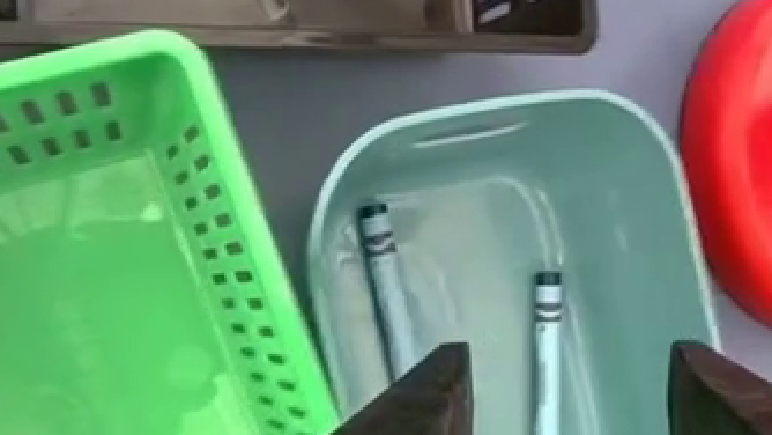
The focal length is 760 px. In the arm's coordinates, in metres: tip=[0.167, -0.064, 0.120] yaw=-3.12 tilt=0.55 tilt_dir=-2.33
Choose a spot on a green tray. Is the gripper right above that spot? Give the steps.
Green tray: pixel (19, 308)
Where the gripper would land: (364, 326)
Offset right in the picture ≈ -0.090 m
Offset up in the picture ≈ 0.007 m
Picture right, in the arm's axes = (cos(yaw), sin(yaw)) = (cos(-3.12), sin(-3.12)) = (-1.000, -0.022)
Picture up, in the arm's axes = (-sin(yaw), cos(yaw)) = (0.022, -1.000)
Move = offset right * picture right + offset up * picture up = -0.090 * (-1.000, -0.022) + 0.007 * (0.022, -1.000) = (0.090, -0.005) m
Target = tip + move = (0.167, -0.064) + (0.090, -0.005) = (0.257, -0.069) m
Distance to move = sqrt(0.090^2 + (-0.005)^2) = 0.090 m
Lined up (within 0.02 m)? 0.090 >= 0.02, so no
